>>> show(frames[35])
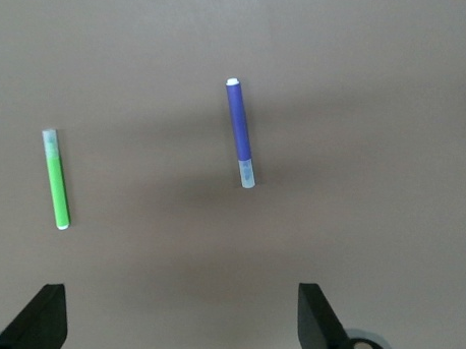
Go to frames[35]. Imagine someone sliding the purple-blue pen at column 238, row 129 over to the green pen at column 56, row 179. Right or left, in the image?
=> left
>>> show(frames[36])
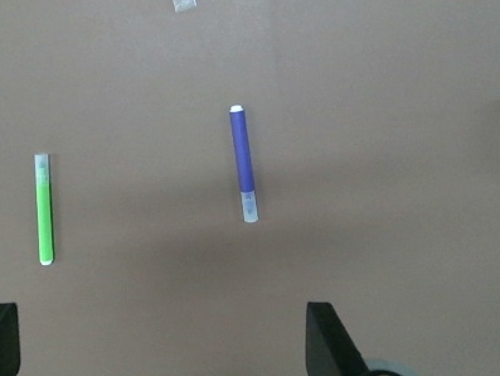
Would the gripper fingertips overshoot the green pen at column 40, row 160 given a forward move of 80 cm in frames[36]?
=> yes
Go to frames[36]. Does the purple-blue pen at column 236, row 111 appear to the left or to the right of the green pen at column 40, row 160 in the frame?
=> right
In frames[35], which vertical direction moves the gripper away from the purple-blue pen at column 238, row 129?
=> down
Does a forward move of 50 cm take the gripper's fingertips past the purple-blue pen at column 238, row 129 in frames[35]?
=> yes
